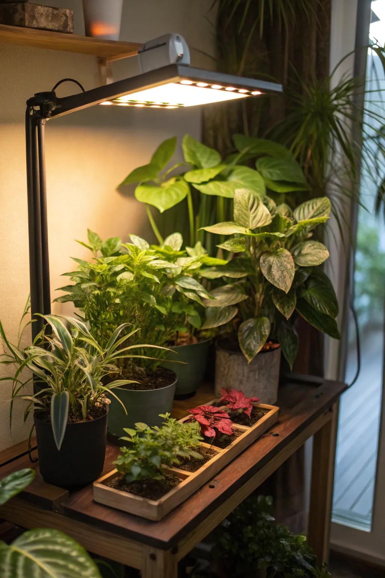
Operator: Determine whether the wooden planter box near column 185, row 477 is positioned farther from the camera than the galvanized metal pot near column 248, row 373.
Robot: no
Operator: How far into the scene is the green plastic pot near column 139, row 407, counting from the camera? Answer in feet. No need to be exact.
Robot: 6 feet
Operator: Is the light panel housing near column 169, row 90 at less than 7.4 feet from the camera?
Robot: yes
